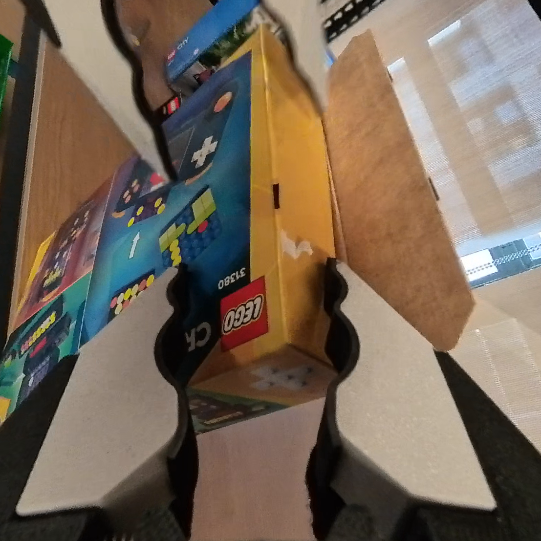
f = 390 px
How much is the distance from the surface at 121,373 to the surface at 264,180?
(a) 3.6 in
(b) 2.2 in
a
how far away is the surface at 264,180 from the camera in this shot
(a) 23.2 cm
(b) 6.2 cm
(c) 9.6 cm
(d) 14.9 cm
d
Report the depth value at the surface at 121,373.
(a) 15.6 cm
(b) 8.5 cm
b
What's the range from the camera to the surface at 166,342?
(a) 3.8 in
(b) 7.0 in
a
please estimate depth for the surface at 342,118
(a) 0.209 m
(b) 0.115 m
a
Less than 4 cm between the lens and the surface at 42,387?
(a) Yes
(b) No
b
